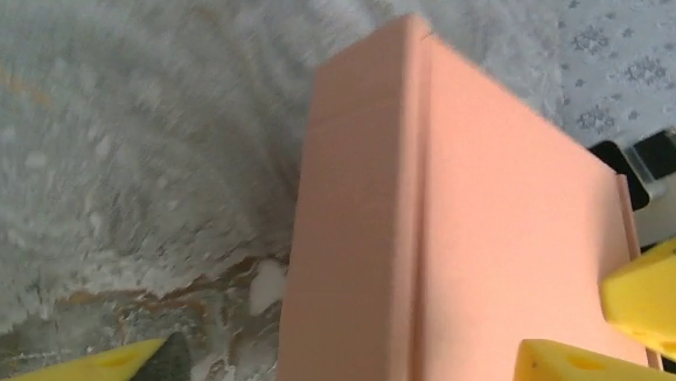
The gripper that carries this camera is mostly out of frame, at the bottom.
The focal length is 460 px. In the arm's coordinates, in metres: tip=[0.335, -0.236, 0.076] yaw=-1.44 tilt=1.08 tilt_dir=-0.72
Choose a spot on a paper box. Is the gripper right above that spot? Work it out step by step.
Paper box: pixel (461, 229)
Going straight down, the gripper lands at: (348, 364)
Error right in the picture ≈ 0.030 m
Error up in the picture ≈ 0.028 m
Picture right, in the arm's axes = (cos(yaw), sin(yaw)) = (cos(-1.44), sin(-1.44)) = (0.130, -0.991)
Picture up, in the arm's axes = (-sin(yaw), cos(yaw)) = (0.991, 0.130)
Move = error right * picture right + error up * picture up = 0.030 * (0.130, -0.991) + 0.028 * (0.991, 0.130) = (0.032, -0.026) m
New position = tip + move = (0.335, -0.236) + (0.032, -0.026) = (0.367, -0.262) m
Distance to move = sqrt(0.032^2 + (-0.026)^2) = 0.041 m
Lined up (within 0.02 m)? 0.041 >= 0.02, so no
